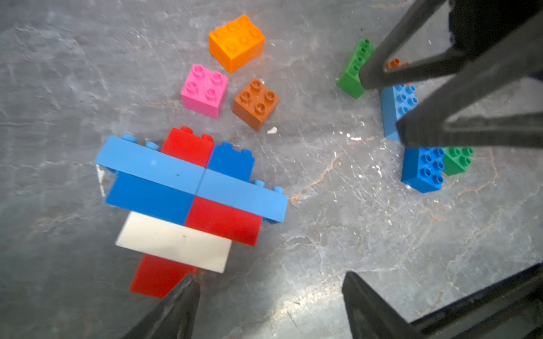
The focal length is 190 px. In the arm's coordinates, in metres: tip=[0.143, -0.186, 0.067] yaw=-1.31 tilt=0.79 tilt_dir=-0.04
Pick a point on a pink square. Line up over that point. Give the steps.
Pink square: at (204, 89)
Spot straight below the gripper: (247, 260)
Error right in the image ≈ -0.044 m
Error up in the image ≈ 0.131 m
Image right, in the arm's axes = (cos(yaw), sin(yaw)) = (cos(-1.31), sin(-1.31)) = (0.258, -0.966)
Image up, in the arm's axes = (-sin(yaw), cos(yaw)) = (0.966, 0.258)
Move = error right × image right + error up × image up = -0.044 × (0.258, -0.966) + 0.131 × (0.966, 0.258) = (0.115, 0.076) m
Target = tip + move = (0.143, -0.186) + (0.115, 0.076) = (0.258, -0.110) m
Distance to move = √(0.115² + 0.076²) = 0.138 m
Lined up before the move (within 0.02 m)? 0.138 ≥ 0.02, so no
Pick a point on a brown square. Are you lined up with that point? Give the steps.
Brown square: at (256, 102)
Spot straight below the gripper: (247, 260)
Error right in the image ≈ 0.002 m
Error up in the image ≈ 0.128 m
Image right, in the arm's axes = (cos(yaw), sin(yaw)) = (cos(-1.31), sin(-1.31)) = (0.258, -0.966)
Image up, in the arm's axes = (-sin(yaw), cos(yaw)) = (0.966, 0.258)
Move = error right × image right + error up × image up = 0.002 × (0.258, -0.966) + 0.128 × (0.966, 0.258) = (0.124, 0.031) m
Target = tip + move = (0.143, -0.186) + (0.124, 0.031) = (0.267, -0.155) m
Distance to move = √(0.124² + 0.031²) = 0.128 m
Lined up (within 0.02 m)? 0.128 ≥ 0.02, so no
